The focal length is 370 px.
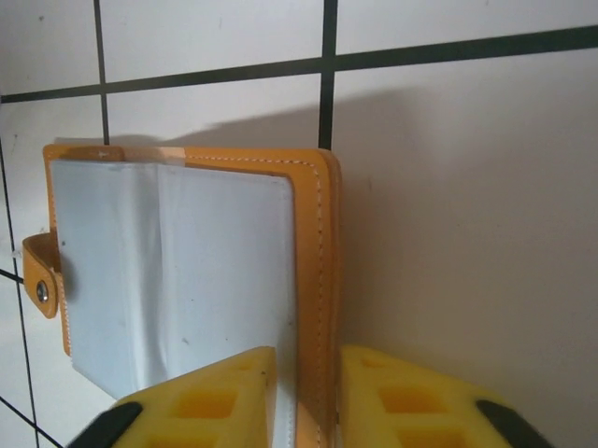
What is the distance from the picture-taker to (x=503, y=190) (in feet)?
0.257

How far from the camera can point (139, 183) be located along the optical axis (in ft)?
0.402

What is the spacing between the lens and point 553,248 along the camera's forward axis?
7.5 centimetres

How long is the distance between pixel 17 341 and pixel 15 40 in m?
0.174

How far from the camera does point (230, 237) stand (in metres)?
0.103

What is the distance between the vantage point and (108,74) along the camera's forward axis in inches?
5.56

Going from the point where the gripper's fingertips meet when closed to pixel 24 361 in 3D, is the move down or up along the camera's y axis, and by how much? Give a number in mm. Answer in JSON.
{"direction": "down", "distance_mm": 49}

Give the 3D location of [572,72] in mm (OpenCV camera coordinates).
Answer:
(52, -29, 69)

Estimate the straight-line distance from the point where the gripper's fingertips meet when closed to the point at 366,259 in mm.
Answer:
31

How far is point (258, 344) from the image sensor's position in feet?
0.339

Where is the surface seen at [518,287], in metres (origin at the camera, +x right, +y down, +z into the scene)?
(0.048, 0.013, 0.080)

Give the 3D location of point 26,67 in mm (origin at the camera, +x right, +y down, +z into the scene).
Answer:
(-128, -75, 172)

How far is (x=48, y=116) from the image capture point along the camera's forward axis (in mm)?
169

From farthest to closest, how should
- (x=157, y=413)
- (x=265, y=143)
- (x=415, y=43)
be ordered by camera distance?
(x=265, y=143) → (x=415, y=43) → (x=157, y=413)

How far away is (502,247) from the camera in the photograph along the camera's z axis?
0.263ft

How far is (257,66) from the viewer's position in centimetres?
10.6

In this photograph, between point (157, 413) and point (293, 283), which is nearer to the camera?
point (157, 413)

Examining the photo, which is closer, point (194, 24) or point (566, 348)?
point (566, 348)

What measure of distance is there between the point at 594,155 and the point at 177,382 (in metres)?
0.091

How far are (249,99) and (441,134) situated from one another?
0.056 meters

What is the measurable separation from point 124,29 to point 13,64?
0.290ft

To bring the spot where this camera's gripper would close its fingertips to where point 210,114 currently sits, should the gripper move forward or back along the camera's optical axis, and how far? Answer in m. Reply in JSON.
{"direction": "forward", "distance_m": 0.024}

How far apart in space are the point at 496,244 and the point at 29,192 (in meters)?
0.215

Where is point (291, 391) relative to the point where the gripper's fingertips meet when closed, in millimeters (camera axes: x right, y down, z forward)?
(-4, 9, 5)

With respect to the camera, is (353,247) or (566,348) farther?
(353,247)

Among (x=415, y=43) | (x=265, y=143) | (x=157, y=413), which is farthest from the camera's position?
(x=265, y=143)

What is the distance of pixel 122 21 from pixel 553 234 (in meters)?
0.150
